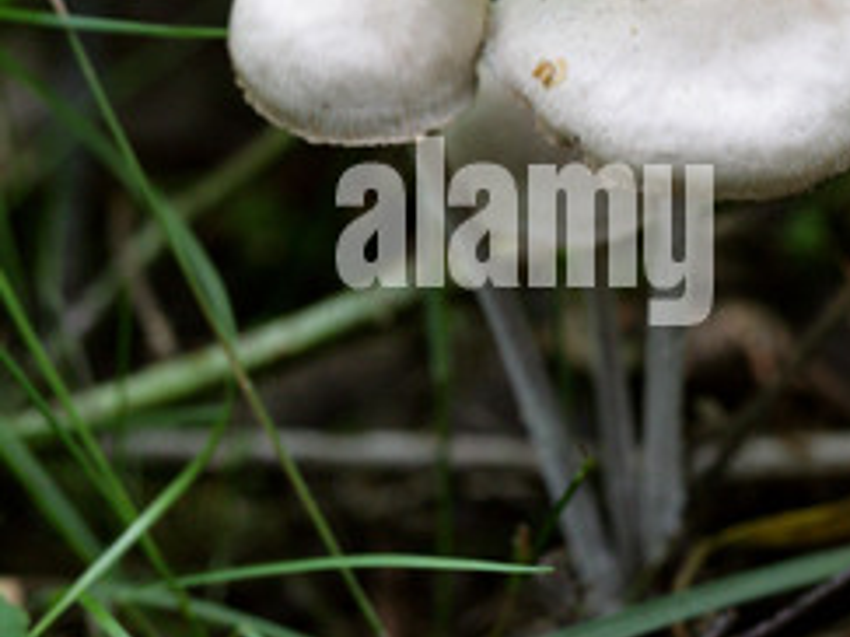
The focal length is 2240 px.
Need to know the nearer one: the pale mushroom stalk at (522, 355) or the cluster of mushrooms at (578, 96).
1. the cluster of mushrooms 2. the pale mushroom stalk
1

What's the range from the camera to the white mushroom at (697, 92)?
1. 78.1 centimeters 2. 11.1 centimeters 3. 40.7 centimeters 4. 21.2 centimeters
4

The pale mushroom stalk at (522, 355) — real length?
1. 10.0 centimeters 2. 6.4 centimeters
2

